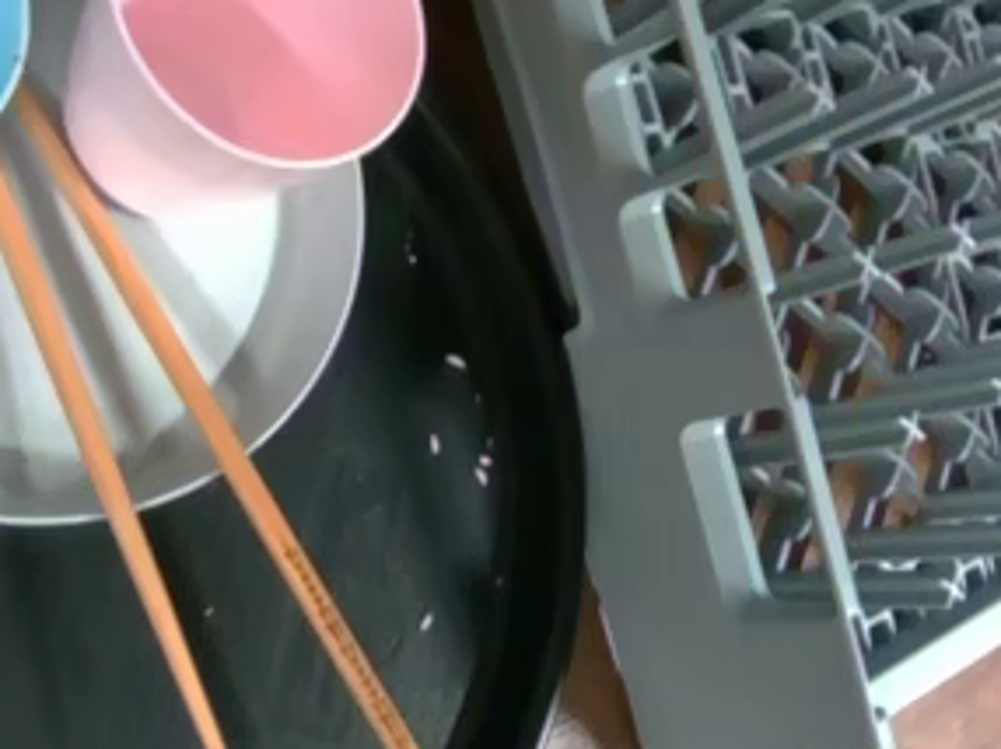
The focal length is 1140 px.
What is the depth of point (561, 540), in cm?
37.6
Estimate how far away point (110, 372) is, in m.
0.316
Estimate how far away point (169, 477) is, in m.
0.307
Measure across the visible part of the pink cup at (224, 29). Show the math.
True size: about 7.9 cm
Opposite edges: (82, 29), (421, 29)
Size in pixels = 421 - 82 = 339 px
